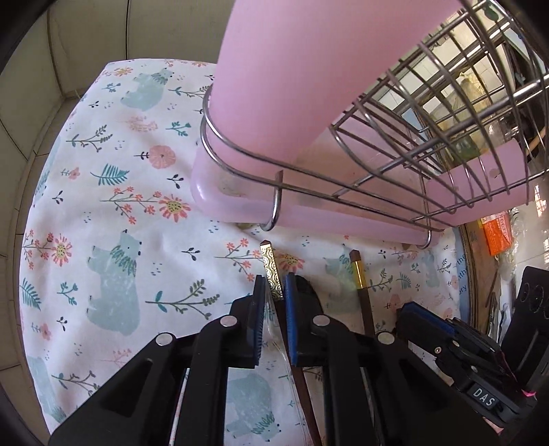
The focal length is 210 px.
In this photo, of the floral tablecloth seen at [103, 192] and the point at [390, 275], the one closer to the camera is the floral tablecloth seen at [103, 192].
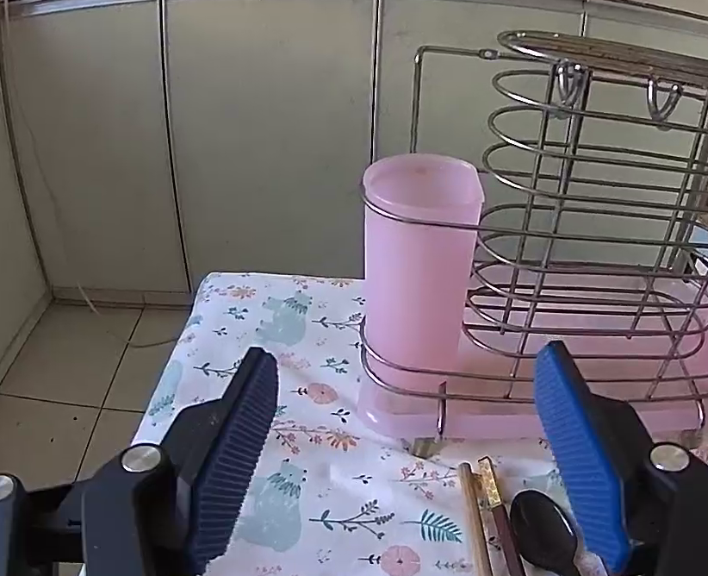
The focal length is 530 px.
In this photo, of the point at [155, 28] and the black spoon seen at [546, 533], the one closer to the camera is the black spoon seen at [546, 533].
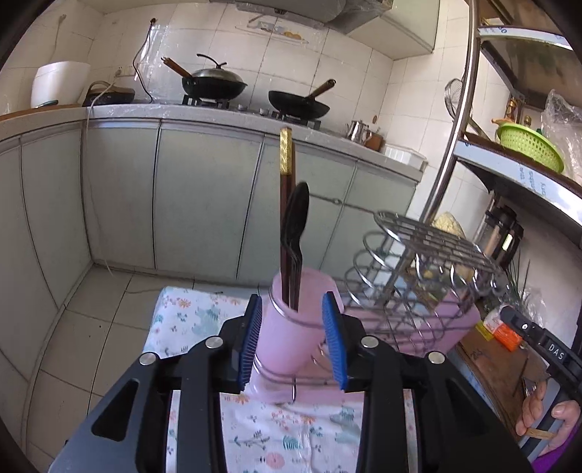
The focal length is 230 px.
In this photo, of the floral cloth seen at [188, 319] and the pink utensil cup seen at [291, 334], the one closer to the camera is the pink utensil cup.
